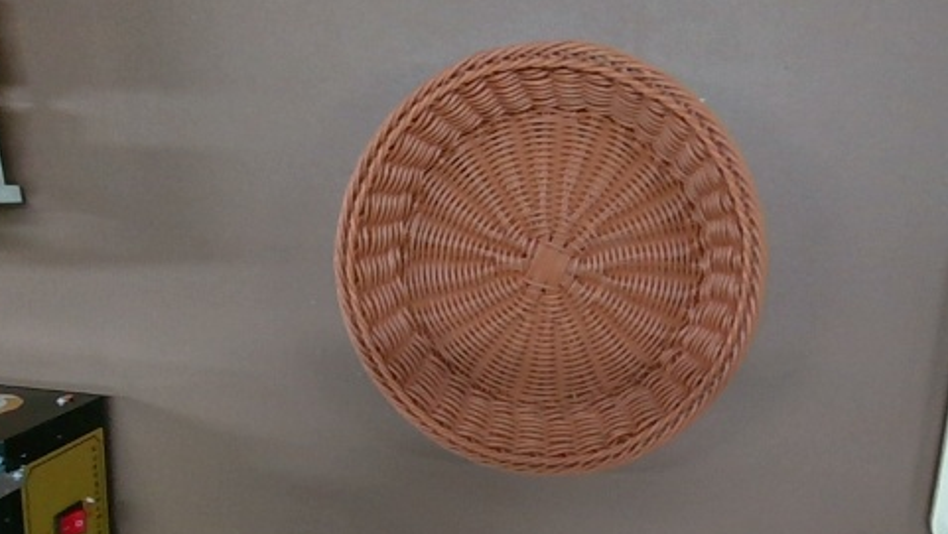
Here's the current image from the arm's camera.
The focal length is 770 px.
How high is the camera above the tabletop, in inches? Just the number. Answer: 22.8
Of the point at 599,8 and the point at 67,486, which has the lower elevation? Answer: point at 599,8
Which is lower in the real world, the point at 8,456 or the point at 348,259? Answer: point at 348,259
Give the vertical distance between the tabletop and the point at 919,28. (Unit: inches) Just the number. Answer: 0.0
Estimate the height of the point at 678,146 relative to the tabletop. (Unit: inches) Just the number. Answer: 1.4
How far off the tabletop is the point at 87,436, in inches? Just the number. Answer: 1.3
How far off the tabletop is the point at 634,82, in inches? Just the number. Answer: 2.2
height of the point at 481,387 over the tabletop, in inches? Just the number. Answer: 0.6
